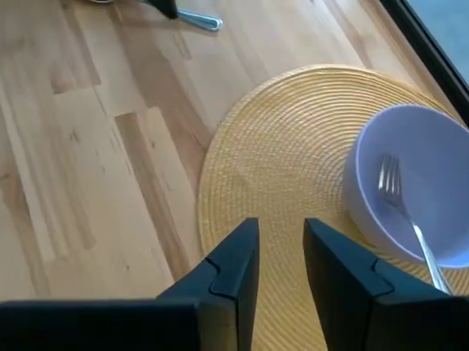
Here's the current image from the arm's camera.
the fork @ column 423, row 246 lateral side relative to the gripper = right
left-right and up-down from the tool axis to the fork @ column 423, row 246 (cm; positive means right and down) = 12.3, 8.4
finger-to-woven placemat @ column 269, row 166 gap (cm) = 21.6
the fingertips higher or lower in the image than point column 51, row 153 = lower
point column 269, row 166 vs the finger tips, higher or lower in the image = higher
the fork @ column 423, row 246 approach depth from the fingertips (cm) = 11.9
